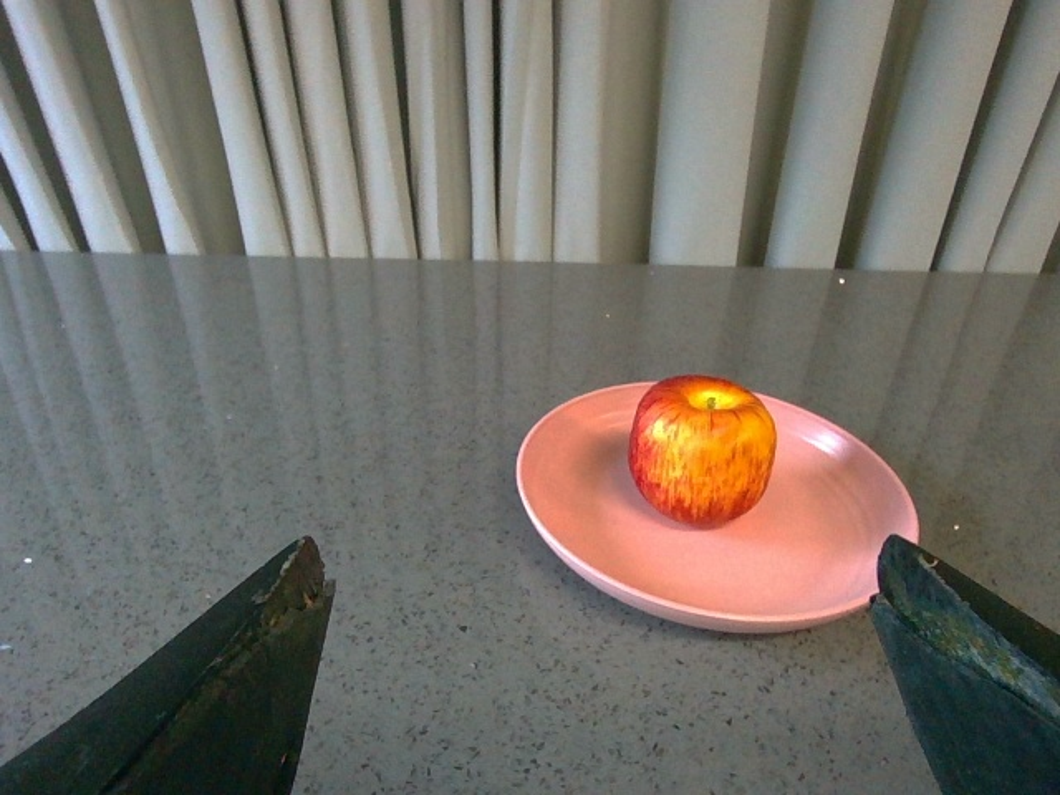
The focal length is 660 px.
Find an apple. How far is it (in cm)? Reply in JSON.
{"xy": [704, 449], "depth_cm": 30.1}
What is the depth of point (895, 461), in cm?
40.3
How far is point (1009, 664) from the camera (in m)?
0.073
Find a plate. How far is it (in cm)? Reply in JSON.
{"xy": [580, 515], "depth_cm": 34.0}
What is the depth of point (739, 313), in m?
0.613
